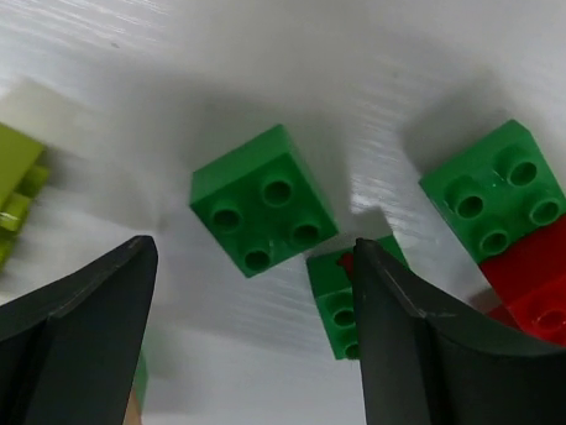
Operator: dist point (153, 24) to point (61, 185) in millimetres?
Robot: approximately 58 millimetres
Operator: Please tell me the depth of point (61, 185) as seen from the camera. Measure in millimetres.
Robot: approximately 145 millimetres
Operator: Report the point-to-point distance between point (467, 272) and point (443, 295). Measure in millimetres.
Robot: approximately 89 millimetres
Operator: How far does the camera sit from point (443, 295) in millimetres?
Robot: approximately 98 millimetres
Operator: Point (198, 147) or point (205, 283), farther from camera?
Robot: point (205, 283)
